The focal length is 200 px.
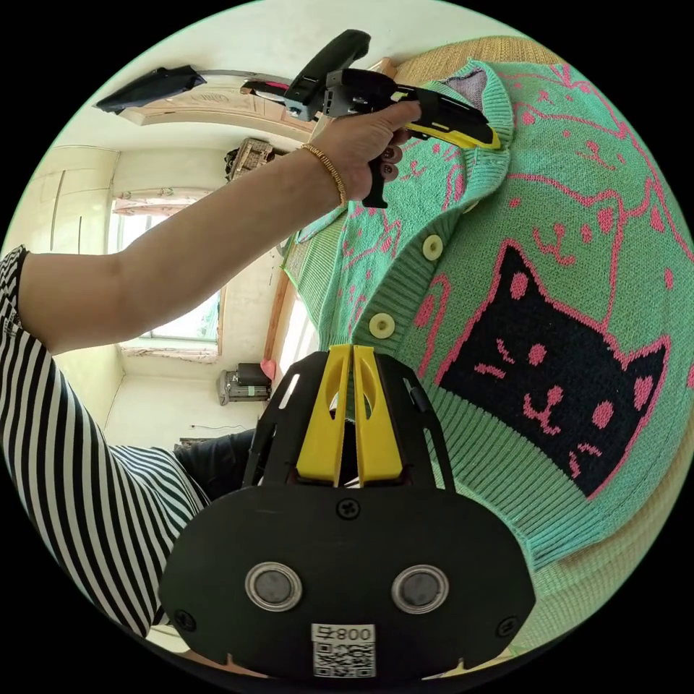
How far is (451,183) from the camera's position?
0.732 feet

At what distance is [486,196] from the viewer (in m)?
0.18

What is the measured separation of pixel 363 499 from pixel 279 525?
2.4 cm

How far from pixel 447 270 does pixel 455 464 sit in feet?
0.87

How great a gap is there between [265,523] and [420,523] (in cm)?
4.1

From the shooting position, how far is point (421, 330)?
278 mm

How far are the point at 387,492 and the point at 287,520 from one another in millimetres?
28

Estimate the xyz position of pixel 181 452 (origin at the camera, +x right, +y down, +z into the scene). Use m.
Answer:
(-0.410, 0.245, 0.355)

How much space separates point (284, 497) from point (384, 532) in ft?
0.09

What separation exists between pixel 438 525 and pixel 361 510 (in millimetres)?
22

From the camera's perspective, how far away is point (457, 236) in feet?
0.76

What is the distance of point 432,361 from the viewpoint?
0.870 ft

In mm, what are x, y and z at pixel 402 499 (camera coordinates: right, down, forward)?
(15, 41, 47)

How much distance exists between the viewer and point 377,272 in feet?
1.23

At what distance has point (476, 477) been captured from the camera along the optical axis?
0.20 metres

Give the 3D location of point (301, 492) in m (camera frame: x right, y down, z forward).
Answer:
(-0.014, 0.039, 0.048)

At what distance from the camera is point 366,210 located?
0.39 m

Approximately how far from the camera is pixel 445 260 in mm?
250
